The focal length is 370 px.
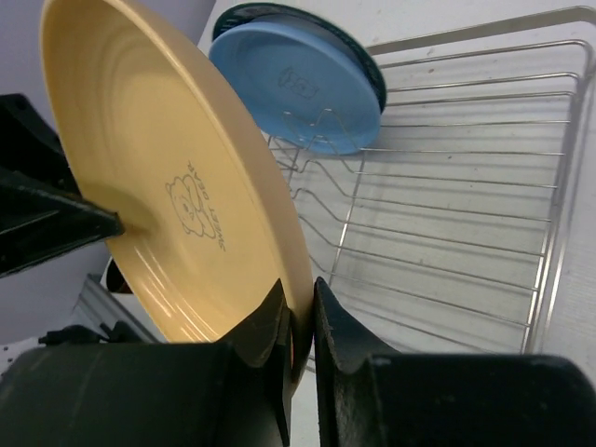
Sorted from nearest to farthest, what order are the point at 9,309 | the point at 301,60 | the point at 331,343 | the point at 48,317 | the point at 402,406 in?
the point at 402,406 → the point at 331,343 → the point at 301,60 → the point at 9,309 → the point at 48,317

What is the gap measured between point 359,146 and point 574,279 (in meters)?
0.248

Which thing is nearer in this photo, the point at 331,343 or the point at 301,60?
the point at 331,343

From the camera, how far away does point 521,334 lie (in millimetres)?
312

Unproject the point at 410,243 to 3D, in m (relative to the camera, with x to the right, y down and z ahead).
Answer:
(0.112, 0.015, 0.393)

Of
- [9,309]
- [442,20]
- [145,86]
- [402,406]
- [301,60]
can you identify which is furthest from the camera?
[9,309]

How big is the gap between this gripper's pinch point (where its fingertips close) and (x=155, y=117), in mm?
99

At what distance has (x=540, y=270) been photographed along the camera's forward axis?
1.039ft

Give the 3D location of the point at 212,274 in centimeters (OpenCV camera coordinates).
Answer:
(-5.0, 2.4, 19.7)

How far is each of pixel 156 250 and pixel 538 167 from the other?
1.107ft

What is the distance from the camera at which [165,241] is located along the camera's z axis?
0.221m

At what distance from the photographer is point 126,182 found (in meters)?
0.214

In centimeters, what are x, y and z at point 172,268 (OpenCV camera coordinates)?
(-8.2, 2.4, 22.6)

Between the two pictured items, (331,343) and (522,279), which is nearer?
(331,343)

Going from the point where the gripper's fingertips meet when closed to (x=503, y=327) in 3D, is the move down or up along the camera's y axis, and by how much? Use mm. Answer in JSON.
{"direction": "down", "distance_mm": 69}

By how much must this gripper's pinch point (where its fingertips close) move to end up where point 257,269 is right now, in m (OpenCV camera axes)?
(-0.020, 0.000, 0.011)

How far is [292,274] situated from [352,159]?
37.5 centimetres

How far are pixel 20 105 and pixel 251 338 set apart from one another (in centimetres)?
25.4

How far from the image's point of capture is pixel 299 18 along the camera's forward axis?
307 mm

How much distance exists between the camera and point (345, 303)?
42.0 cm

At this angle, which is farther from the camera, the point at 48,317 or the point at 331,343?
the point at 48,317

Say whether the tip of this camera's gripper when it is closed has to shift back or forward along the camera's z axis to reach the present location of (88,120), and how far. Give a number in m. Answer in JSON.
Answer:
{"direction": "forward", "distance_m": 0.045}

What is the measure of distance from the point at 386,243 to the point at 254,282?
0.267m

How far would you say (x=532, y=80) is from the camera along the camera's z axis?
362 mm

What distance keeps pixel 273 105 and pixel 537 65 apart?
0.286 m

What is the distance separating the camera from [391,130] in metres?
0.442

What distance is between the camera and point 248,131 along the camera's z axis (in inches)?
4.09
